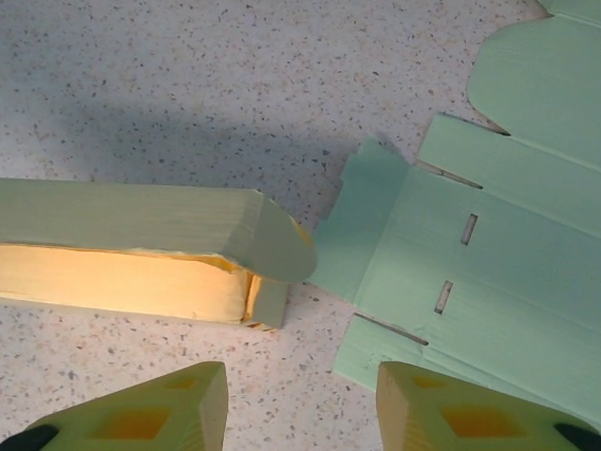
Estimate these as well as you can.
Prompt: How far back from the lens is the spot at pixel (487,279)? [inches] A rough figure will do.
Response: Maybe 10 in.

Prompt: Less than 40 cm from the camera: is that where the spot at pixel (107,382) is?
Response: Yes

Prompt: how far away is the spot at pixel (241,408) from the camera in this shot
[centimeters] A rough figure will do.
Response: It's about 23 cm away.

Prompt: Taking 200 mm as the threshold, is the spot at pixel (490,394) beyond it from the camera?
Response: No

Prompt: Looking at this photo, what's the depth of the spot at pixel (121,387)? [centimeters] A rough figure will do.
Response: Approximately 24 cm.

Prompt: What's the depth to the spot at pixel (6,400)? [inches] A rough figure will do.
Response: Roughly 9 in.

